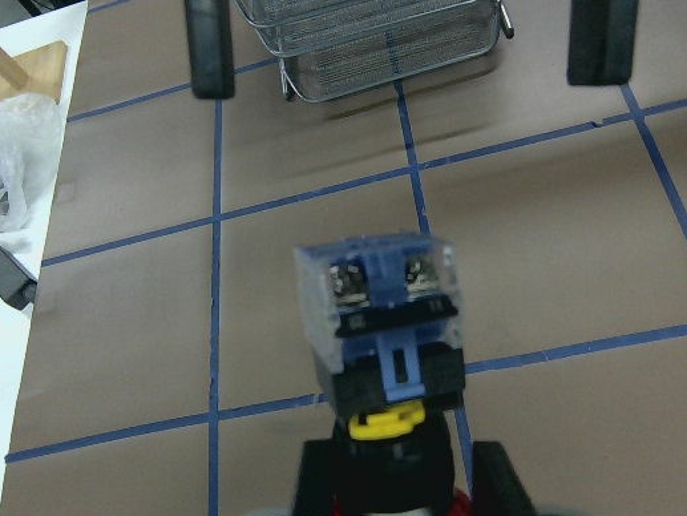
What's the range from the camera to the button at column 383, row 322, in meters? 0.130 meters
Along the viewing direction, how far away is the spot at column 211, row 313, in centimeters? 67.1 centimeters
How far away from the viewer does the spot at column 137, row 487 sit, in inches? 23.7 inches
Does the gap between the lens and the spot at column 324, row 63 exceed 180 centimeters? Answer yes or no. no
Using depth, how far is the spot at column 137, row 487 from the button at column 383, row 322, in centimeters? 55.7 centimeters
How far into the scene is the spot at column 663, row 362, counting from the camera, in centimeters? 52.0 centimeters
